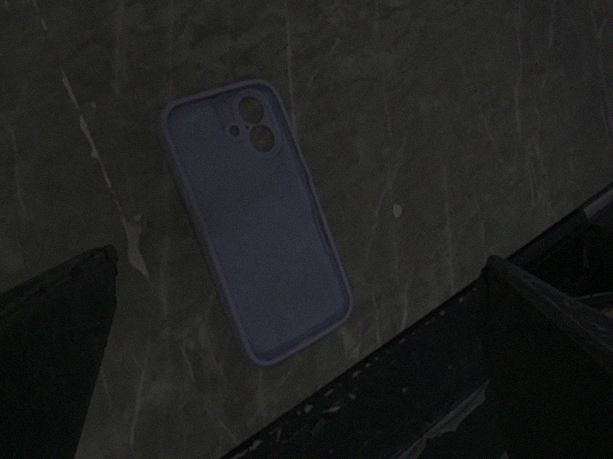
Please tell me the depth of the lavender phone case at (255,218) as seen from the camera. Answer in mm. 348 mm.
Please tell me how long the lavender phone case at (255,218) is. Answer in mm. 155 mm.
